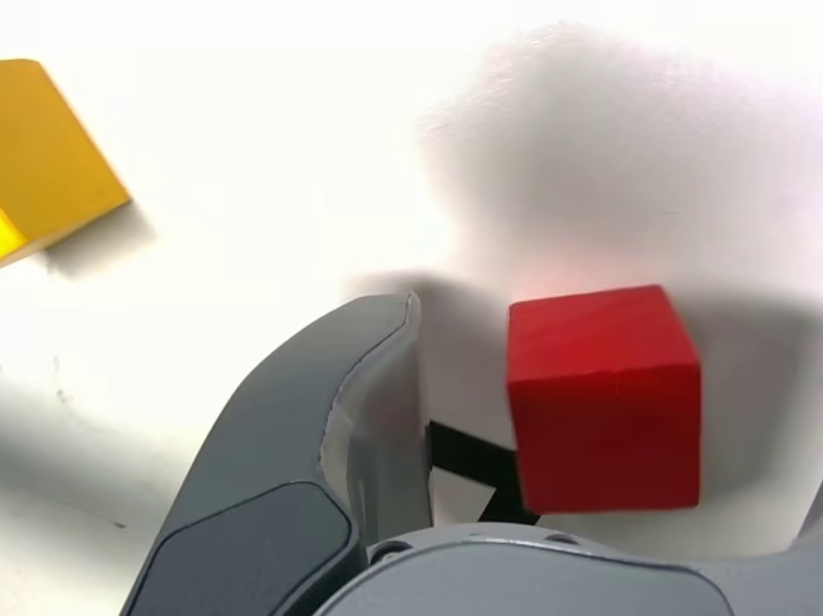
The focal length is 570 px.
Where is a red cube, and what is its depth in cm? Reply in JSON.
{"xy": [606, 397], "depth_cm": 11.4}
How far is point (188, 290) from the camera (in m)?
0.174
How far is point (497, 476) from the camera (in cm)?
18.9
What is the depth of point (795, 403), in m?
0.157
